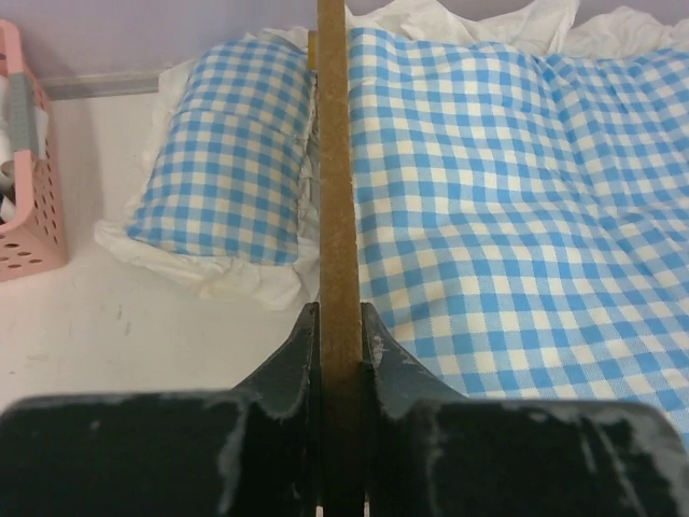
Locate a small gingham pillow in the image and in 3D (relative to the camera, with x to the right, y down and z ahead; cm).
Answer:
[231,162], at (-9.9, -7.9, 34.7)

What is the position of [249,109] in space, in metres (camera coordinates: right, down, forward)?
(-0.091, -0.133, 0.375)

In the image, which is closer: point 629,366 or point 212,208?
point 629,366

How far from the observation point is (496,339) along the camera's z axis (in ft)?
0.746

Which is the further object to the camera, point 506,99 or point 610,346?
point 506,99

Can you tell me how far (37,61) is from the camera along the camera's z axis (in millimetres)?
401

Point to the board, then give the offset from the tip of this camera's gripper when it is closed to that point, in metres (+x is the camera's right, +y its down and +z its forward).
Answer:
[336,183], offset (-0.002, -0.040, -0.033)

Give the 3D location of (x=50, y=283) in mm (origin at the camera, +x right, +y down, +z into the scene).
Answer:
(-249, 22, 344)

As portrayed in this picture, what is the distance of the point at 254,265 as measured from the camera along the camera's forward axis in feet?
1.117

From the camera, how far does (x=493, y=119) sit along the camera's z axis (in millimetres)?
306

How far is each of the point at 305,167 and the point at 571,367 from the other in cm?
26.5

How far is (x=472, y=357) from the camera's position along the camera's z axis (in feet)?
0.732

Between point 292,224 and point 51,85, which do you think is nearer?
point 292,224

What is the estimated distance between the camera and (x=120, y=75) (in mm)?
438

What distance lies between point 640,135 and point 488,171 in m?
0.163

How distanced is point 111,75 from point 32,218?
21.7cm

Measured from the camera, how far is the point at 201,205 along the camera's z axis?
332 millimetres

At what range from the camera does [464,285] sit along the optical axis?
23.7cm

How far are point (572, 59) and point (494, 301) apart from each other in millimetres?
263
